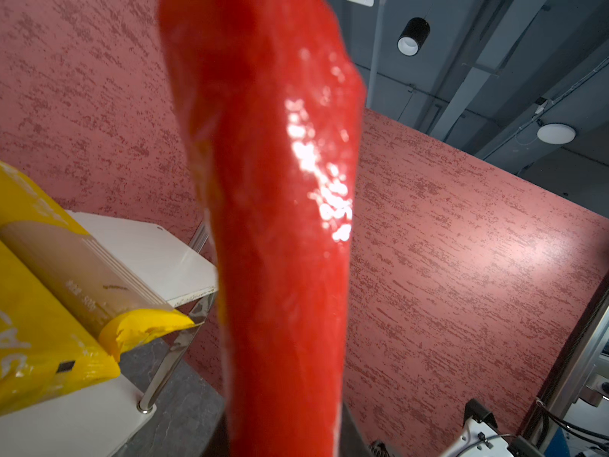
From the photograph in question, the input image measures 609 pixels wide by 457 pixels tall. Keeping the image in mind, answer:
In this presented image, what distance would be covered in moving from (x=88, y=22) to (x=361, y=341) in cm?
84.9

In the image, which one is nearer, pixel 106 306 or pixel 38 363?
pixel 38 363

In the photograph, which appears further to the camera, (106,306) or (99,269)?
(99,269)

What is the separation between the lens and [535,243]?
73.1 centimetres

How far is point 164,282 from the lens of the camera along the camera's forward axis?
324 mm

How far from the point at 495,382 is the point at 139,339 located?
855 mm

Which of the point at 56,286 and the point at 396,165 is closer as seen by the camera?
the point at 56,286

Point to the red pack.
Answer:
(279, 237)

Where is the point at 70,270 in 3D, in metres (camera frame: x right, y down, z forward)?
(-0.183, 0.031, 0.187)

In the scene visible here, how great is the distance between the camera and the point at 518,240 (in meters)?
0.736

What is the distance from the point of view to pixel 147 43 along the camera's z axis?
413 mm

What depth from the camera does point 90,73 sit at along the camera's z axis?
36.1cm

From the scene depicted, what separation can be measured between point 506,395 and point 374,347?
1.079 ft

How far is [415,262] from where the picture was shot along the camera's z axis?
2.507ft

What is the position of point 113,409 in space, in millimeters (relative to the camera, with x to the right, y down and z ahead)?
(-343, 304, 436)

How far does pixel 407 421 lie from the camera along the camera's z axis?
28.30 inches

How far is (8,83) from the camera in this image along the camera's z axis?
29.1cm

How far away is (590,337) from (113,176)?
1119 millimetres
